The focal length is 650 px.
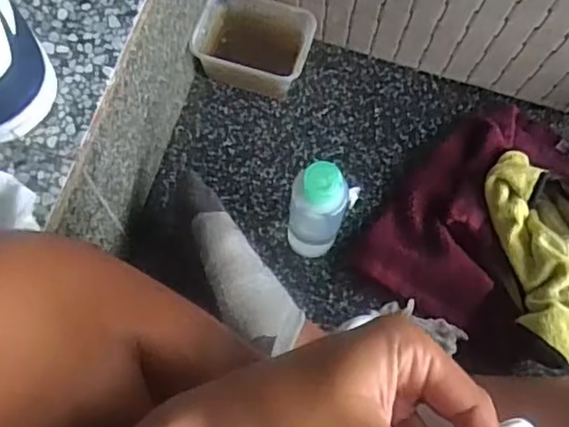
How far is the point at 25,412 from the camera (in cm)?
27.4

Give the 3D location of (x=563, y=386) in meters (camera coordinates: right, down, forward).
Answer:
(0.205, 0.128, 0.479)

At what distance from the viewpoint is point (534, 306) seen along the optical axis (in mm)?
546

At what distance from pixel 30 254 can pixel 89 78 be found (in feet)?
0.540

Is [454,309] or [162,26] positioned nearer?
[162,26]

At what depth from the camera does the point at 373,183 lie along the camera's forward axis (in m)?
0.619

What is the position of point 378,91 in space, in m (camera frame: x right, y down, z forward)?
(0.094, -0.123, 0.655)

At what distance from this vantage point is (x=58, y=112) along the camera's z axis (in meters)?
0.433

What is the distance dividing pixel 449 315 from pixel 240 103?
0.282 m

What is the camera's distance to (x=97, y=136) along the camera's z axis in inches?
17.70

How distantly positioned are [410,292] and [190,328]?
26.6 cm

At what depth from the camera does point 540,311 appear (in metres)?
0.528

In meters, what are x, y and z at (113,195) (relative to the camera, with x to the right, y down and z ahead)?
(-0.136, -0.014, 0.512)

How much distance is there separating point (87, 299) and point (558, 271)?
0.393m

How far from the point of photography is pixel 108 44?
17.89 inches

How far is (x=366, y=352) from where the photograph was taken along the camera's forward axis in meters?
0.264

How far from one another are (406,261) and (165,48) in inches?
10.83

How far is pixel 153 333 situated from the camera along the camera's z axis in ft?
1.105

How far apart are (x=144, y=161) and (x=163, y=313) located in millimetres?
241

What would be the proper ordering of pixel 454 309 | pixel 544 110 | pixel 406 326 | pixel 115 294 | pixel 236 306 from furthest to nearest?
1. pixel 544 110
2. pixel 454 309
3. pixel 236 306
4. pixel 115 294
5. pixel 406 326

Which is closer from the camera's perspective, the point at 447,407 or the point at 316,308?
the point at 447,407

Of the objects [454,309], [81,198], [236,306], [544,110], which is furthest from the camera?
[544,110]

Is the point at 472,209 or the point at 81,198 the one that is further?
the point at 472,209
